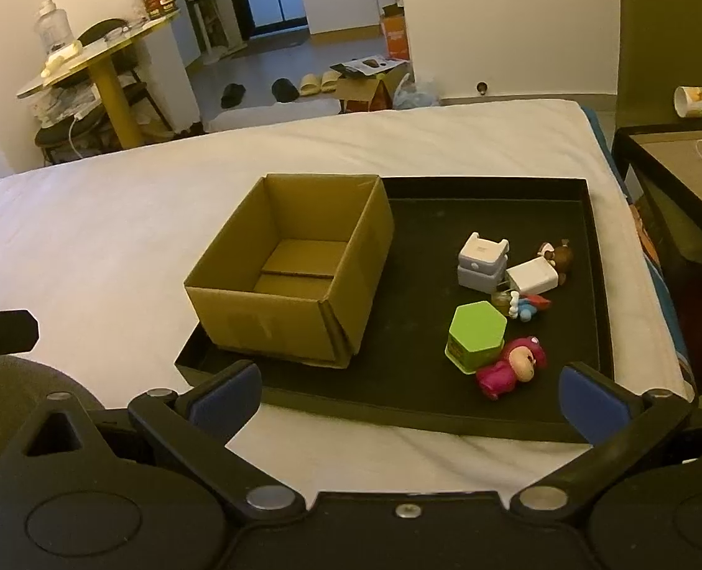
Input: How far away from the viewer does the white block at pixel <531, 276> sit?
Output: Approx. 43.1cm
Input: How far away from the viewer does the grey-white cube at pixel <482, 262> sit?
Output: Approx. 42.8cm
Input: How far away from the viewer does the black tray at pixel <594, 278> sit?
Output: Approx. 42.7cm
